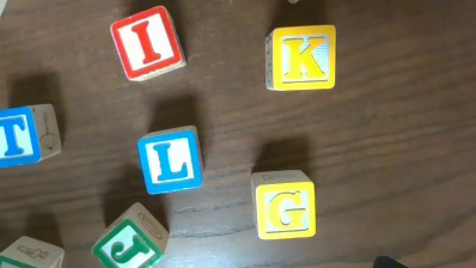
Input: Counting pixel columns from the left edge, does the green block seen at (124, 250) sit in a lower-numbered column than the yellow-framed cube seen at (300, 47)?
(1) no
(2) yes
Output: (2) yes
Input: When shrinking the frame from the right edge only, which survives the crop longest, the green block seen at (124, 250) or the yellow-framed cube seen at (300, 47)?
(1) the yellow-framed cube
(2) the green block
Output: (2) the green block
